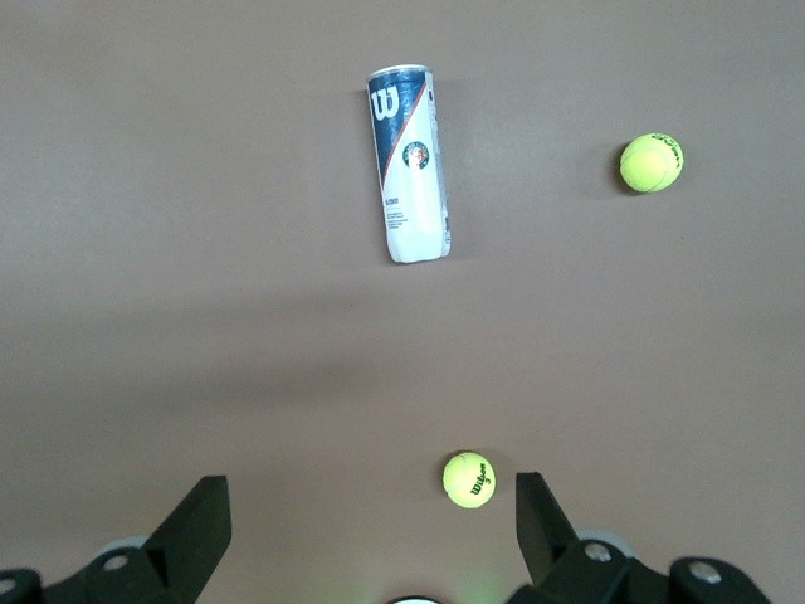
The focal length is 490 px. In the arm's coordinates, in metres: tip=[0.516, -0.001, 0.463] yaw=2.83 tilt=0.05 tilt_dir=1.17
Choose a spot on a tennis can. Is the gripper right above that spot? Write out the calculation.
Tennis can: pixel (409, 164)
Spot straight below the gripper: (394, 292)
Offset right in the image ~ 0.019 m
Offset up in the image ~ 0.150 m
Image right, in the arm's axes = (cos(yaw), sin(yaw)) = (cos(2.83), sin(2.83)) = (-0.952, 0.307)
Image up, in the arm's axes = (-sin(yaw), cos(yaw)) = (-0.307, -0.952)
Move = offset right * image right + offset up * image up = 0.019 * (-0.952, 0.307) + 0.150 * (-0.307, -0.952) = (-0.064, -0.137) m
Target = tip + move = (0.516, -0.001) + (-0.064, -0.137) = (0.452, -0.138) m
Distance to move = sqrt((-0.064)**2 + (-0.137)**2) = 0.151 m
Lined up (within 0.02 m)? 0.151 >= 0.02, so no
